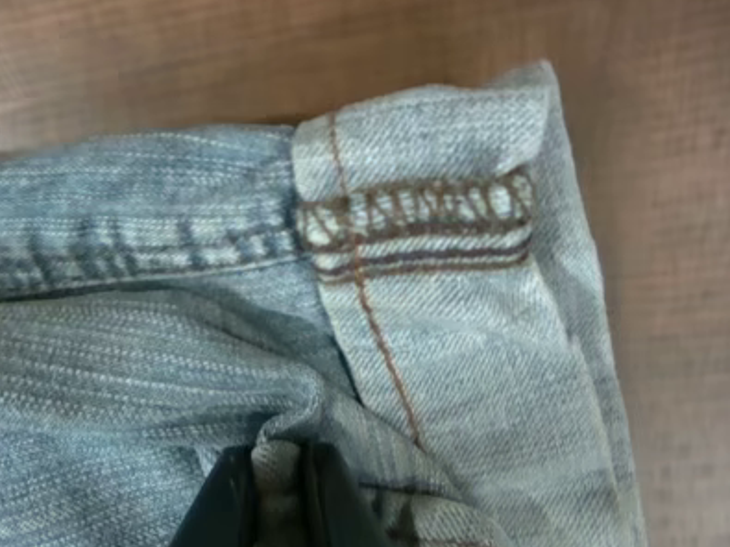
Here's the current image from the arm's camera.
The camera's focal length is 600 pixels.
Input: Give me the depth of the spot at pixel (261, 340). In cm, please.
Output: 9.8 cm
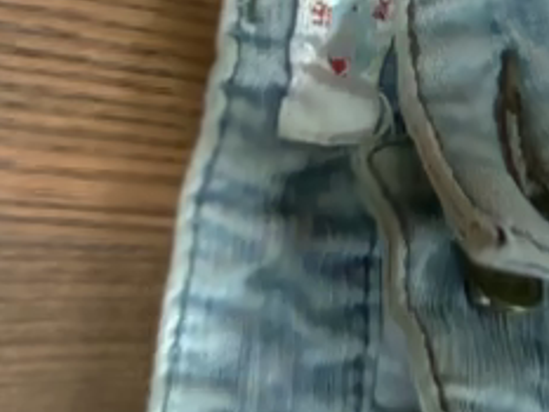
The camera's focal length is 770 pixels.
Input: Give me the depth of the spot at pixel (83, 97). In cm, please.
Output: 12.3 cm
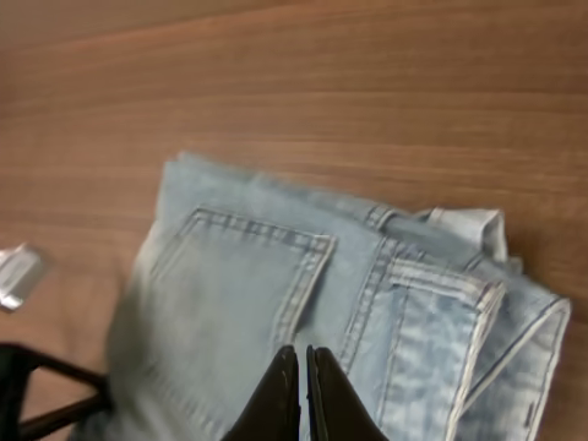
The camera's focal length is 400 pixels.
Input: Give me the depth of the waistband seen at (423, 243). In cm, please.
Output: 21.0 cm
